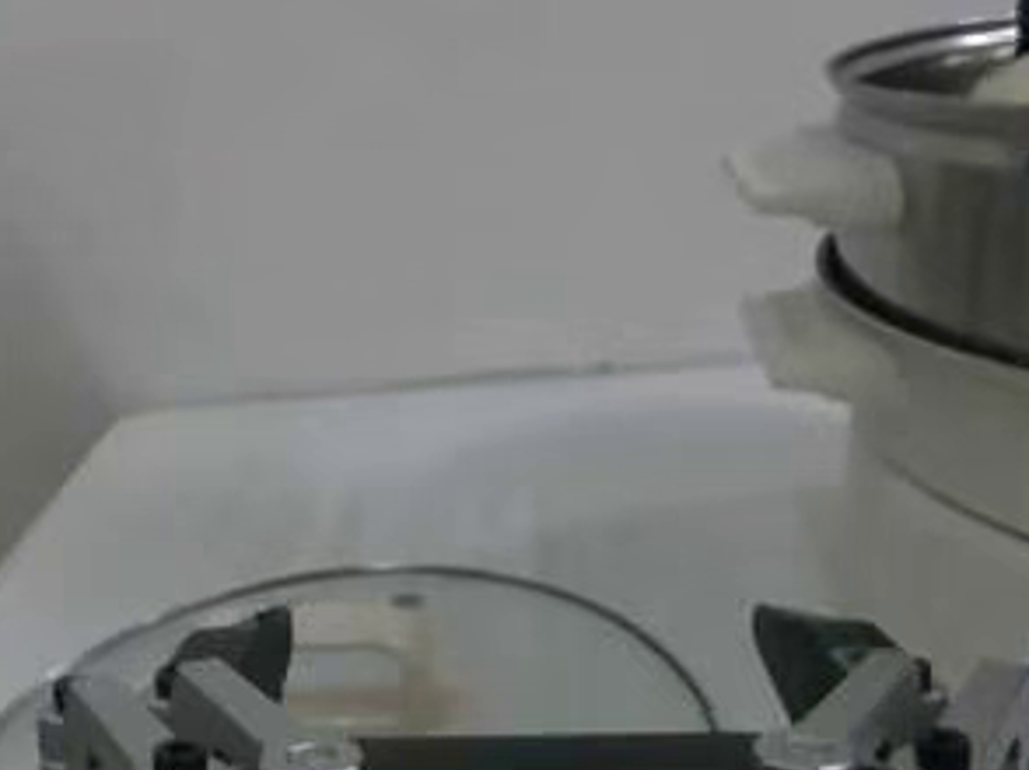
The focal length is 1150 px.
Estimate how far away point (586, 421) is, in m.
0.682
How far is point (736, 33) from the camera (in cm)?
67.7
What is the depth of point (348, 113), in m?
0.697
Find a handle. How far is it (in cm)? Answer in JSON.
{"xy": [810, 173], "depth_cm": 36.9}
